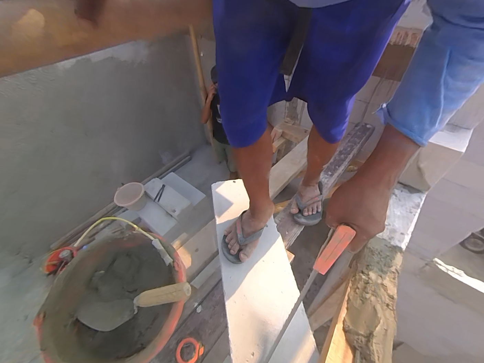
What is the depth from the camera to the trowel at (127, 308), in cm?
45.2
